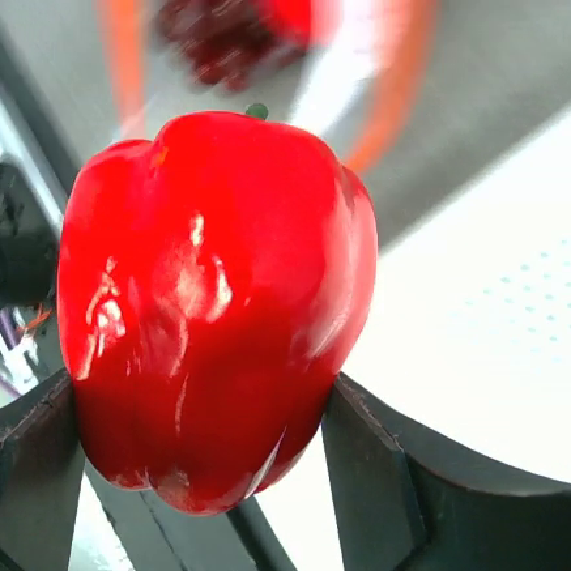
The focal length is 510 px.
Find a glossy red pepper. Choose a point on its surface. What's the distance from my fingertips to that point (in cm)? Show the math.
Where the fingertips would meet: at (209, 374), depth ≈ 14.9 cm
Glossy red pepper: at (214, 301), depth ≈ 9.7 cm
Forward = object depth − fingertip depth = 9.7 − 14.9 = -5.2 cm
Right of the fingertips ≈ 0.2 cm
Down from the fingertips ≈ -2.0 cm
Total distance = √(forward² + right² + down²) = √((-5.2)² + 0.2² + (-2.0)²) = 5.6 cm
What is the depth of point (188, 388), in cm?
10.4
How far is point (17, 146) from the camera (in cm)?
45.0
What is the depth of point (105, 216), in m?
0.108
